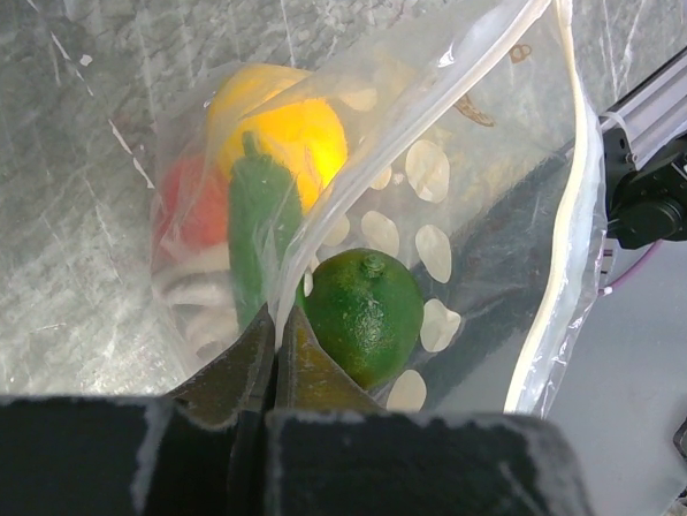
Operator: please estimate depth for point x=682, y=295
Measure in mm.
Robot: 636mm
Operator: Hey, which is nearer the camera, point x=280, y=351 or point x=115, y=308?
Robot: point x=280, y=351
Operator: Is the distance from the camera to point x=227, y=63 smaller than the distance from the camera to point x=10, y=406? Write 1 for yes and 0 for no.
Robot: 0
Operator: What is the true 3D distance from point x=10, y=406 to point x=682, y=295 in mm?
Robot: 746mm
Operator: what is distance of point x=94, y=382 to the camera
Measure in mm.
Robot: 316mm
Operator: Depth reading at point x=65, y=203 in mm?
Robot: 296mm
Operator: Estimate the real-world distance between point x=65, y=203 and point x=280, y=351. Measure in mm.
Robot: 257mm
